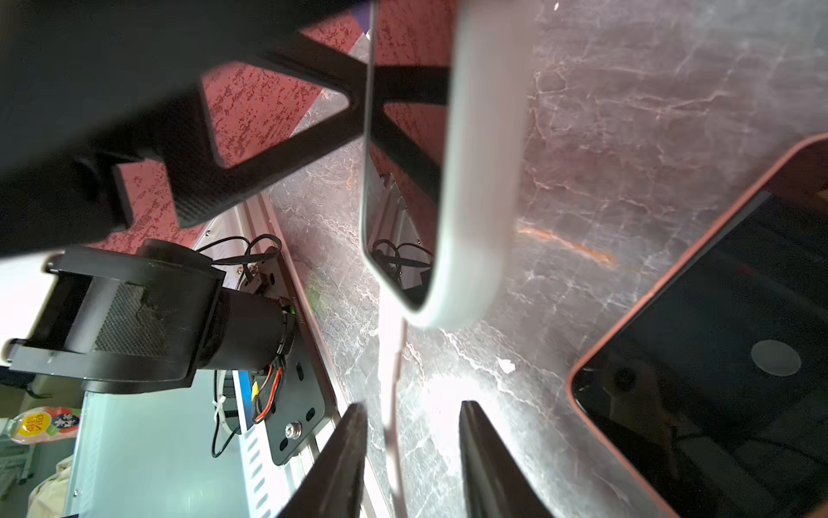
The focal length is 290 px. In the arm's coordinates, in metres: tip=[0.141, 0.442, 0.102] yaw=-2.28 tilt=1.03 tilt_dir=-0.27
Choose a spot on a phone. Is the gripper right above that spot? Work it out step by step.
Phone: pixel (697, 389)
Where the gripper would land: (501, 411)
Gap right in the image ~ 0.084 m
Gap up in the image ~ 0.010 m
Image right, in the arm's axes = (cos(yaw), sin(yaw)) = (cos(-2.28), sin(-2.28)) = (-0.651, -0.759)
Image up, in the arm's axes = (-sin(yaw), cos(yaw)) = (0.759, -0.651)
Move = gap right * image right + gap up * image up = 0.084 * (-0.651, -0.759) + 0.010 * (0.759, -0.651) = (-0.047, -0.070) m
New position = tip + move = (0.141, 0.442) + (-0.047, -0.070) = (0.094, 0.372) m
Distance to move = sqrt((-0.047)**2 + (-0.070)**2) = 0.084 m
Lined up (within 0.02 m)? 0.084 >= 0.02, so no
